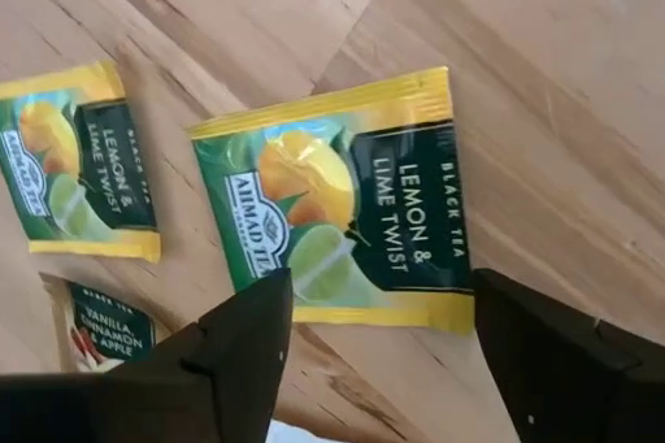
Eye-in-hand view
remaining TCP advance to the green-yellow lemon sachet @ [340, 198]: 0.008m
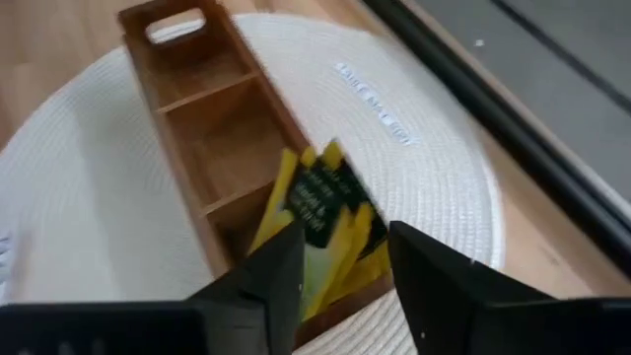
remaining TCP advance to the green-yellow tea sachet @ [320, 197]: 0.042m
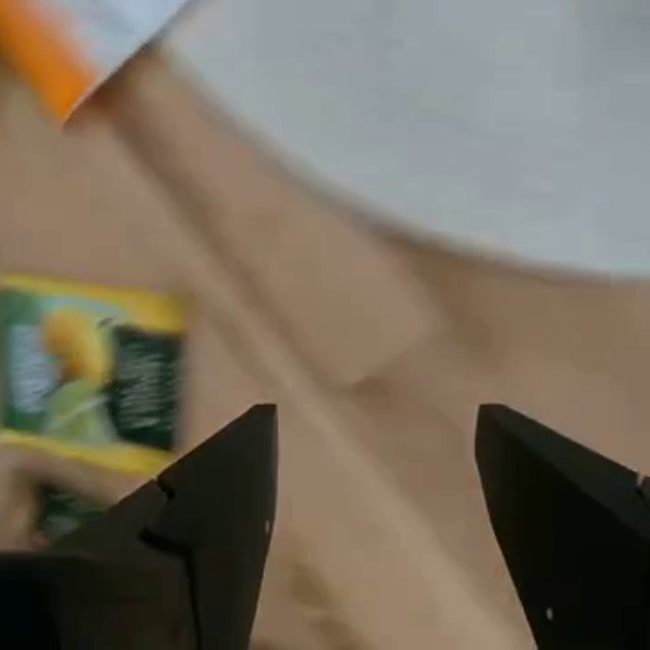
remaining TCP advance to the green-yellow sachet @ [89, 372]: 0.094m
